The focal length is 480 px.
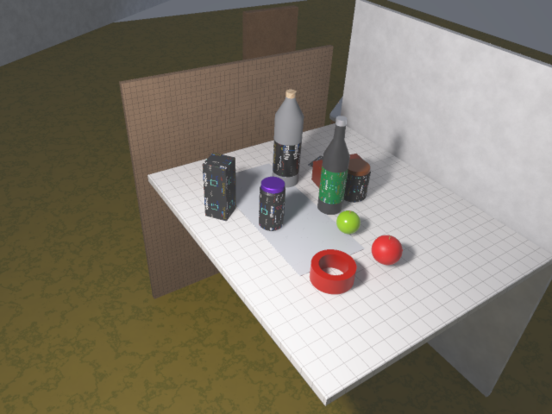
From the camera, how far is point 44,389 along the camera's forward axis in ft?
5.576

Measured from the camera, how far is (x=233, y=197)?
1.411 meters

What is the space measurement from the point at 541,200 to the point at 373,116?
0.683 metres

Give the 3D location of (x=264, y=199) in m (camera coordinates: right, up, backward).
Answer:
(-0.032, 0.020, -1.310)

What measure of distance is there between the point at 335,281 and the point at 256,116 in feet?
2.947

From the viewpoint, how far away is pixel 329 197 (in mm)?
1413

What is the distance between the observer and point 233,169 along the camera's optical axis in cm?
135.5

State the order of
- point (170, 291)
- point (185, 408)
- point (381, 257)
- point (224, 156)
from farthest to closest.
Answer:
point (170, 291) > point (185, 408) > point (224, 156) > point (381, 257)

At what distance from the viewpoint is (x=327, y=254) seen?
123.2 centimetres

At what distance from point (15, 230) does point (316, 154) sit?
159.7 cm

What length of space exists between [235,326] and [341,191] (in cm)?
84.7

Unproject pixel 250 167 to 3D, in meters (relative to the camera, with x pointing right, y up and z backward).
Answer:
(-0.088, 0.135, -1.650)

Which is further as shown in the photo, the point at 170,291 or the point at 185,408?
the point at 170,291

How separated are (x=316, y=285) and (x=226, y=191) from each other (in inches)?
14.58

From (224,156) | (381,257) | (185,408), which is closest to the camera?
(381,257)

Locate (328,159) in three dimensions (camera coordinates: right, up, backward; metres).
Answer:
(0.147, 0.135, -1.347)

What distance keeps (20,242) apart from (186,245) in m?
0.907

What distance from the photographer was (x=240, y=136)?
1.857 metres

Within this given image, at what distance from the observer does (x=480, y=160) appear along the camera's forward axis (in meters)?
1.464

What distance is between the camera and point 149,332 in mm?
1917

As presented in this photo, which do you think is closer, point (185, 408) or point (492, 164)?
point (492, 164)

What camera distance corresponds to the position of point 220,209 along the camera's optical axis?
1386mm
